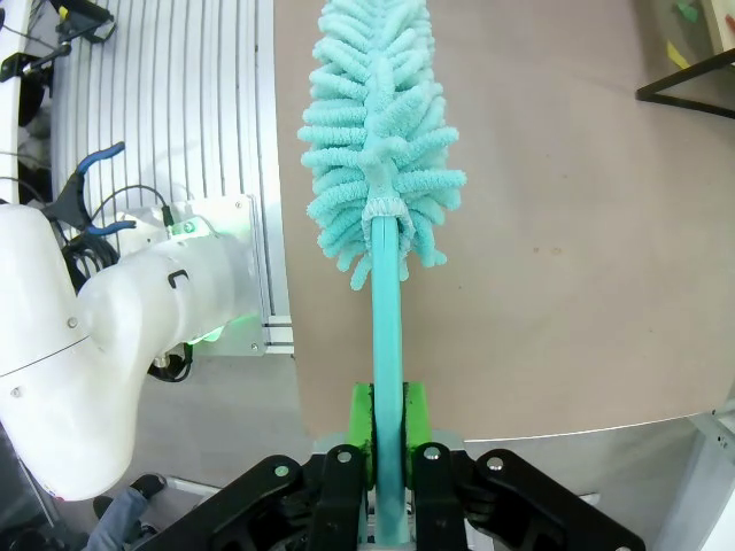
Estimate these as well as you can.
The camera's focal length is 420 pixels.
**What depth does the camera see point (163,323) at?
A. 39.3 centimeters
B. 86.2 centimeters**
A. 39.3 centimeters

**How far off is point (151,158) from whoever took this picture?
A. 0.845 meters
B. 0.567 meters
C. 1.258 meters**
B. 0.567 meters

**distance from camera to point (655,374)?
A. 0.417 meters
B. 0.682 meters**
A. 0.417 meters

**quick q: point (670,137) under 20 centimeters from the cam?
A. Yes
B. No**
B. No

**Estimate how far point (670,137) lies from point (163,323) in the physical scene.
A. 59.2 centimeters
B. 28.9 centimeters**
A. 59.2 centimeters

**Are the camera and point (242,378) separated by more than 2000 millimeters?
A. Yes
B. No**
B. No

